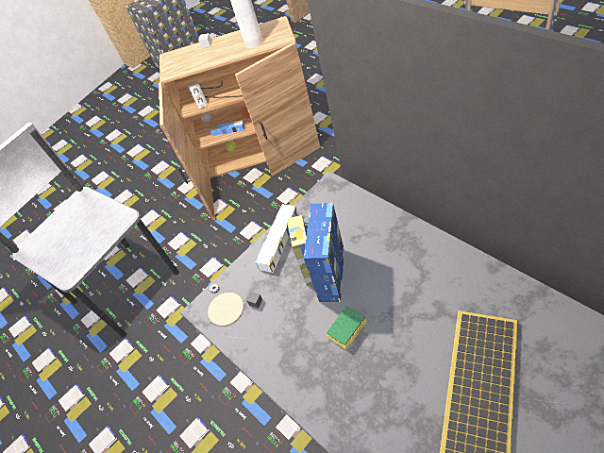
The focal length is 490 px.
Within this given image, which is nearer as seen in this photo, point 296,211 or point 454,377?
point 454,377

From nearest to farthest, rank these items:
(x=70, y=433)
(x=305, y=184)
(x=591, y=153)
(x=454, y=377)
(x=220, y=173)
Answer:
1. (x=591, y=153)
2. (x=454, y=377)
3. (x=70, y=433)
4. (x=305, y=184)
5. (x=220, y=173)

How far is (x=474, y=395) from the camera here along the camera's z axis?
102.9 centimetres

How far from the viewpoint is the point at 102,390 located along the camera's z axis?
7.051 feet

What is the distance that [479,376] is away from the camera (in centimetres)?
105.1

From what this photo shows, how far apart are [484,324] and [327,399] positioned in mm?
397

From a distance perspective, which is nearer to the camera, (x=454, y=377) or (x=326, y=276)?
(x=454, y=377)

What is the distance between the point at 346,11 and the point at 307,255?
54.9 centimetres

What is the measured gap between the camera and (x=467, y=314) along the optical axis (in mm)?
1140

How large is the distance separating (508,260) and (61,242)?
176.2 centimetres

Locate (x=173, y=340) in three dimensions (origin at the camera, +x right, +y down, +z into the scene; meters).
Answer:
(-0.584, 0.516, 2.230)

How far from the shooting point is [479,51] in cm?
92.0

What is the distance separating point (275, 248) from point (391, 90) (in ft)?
1.667

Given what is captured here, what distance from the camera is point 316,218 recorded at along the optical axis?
116.3cm

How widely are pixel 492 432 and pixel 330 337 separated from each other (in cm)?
39.3

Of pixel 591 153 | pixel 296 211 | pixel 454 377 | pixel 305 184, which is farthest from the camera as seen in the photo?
pixel 305 184

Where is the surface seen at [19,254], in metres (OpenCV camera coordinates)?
(-1.210, 0.119, 2.106)

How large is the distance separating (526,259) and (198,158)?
187.2cm

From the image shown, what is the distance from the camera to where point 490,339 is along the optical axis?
3.591ft

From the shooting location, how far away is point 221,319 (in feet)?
4.201

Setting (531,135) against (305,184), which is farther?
(305,184)

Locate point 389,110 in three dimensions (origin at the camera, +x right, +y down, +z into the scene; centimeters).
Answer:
(21.7, -28.8, 122.5)

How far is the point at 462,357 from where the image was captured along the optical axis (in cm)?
108.3
